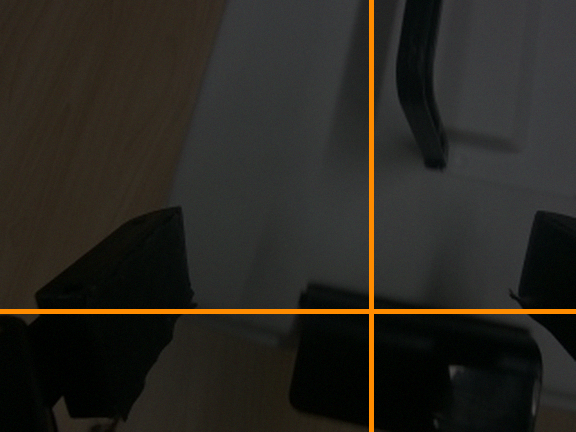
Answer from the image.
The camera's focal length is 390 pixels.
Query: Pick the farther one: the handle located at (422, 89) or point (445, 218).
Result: point (445, 218)
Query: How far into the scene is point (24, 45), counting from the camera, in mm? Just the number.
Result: 330
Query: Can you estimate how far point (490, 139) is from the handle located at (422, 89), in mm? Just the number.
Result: 51
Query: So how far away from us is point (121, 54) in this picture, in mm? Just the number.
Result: 319
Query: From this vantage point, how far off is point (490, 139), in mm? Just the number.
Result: 127
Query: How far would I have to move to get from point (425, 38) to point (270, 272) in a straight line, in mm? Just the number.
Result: 79
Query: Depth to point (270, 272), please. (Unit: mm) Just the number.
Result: 126
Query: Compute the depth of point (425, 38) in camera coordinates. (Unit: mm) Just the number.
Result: 90
